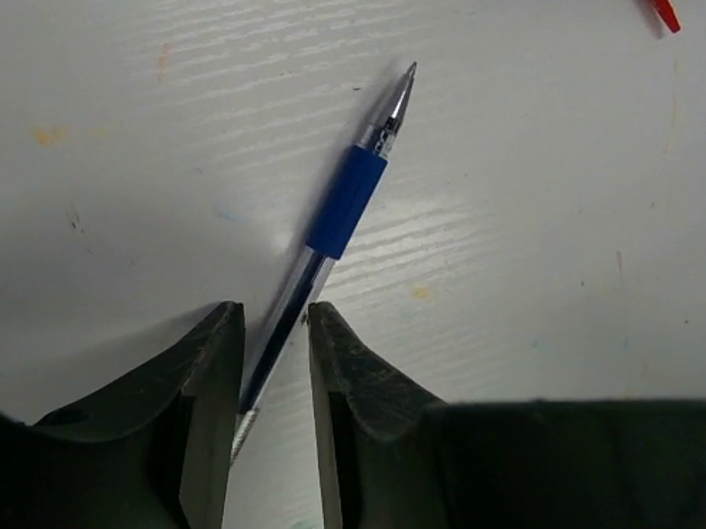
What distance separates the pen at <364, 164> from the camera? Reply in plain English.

Depth: 14.5 centimeters.

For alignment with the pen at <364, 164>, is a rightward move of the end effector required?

Yes

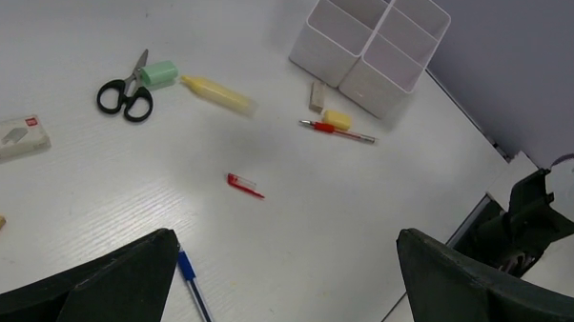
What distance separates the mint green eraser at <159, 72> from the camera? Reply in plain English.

Depth: 44.5 centimeters.

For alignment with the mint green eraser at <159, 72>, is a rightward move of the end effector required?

No

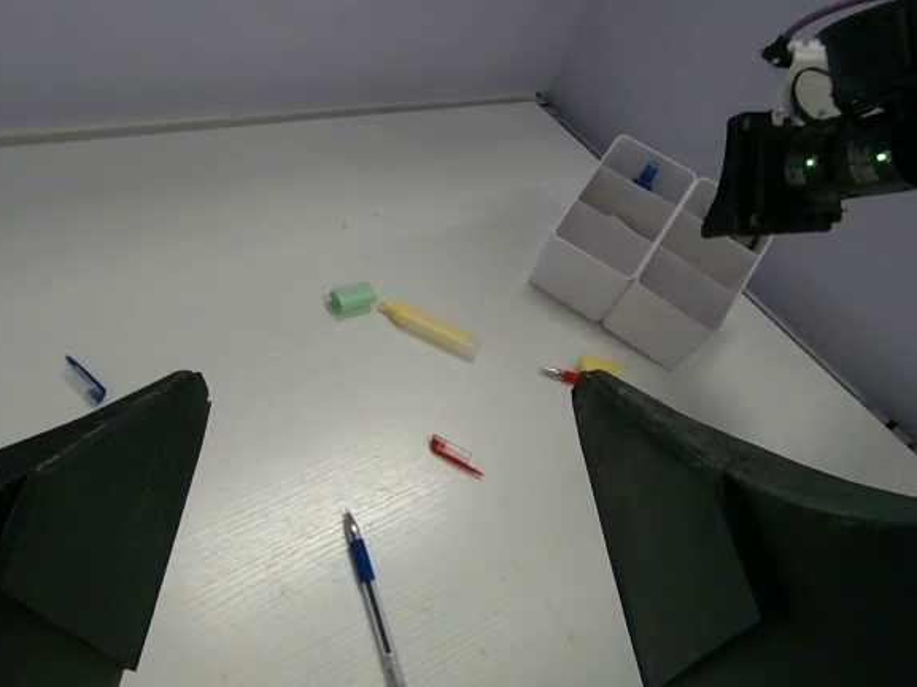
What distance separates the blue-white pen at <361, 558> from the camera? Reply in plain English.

Depth: 42.4 centimeters.

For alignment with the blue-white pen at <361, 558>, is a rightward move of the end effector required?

No

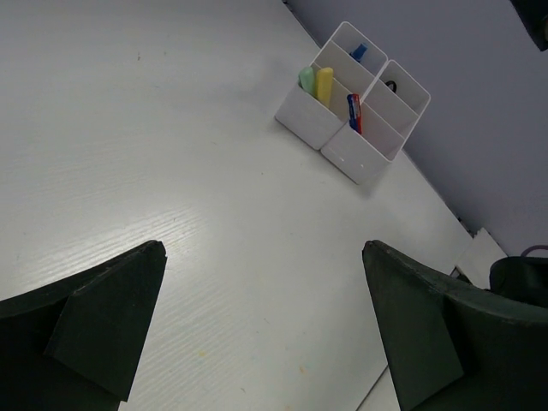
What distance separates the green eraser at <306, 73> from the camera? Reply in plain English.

Depth: 47.1 centimeters.

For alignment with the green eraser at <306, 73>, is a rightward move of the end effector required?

Yes

